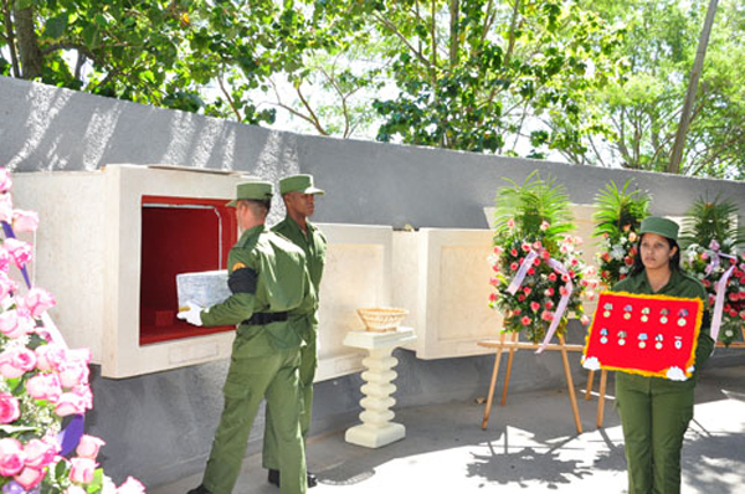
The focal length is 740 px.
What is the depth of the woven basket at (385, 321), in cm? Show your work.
Edge pixels: (357, 313), (407, 313)
Physical size ~ 32.9 cm
Apparent size = 407 - 357 = 50 px
Depth = focal length * physical size / apparent size = 740 * 32.9 / 50 = 486.9 cm
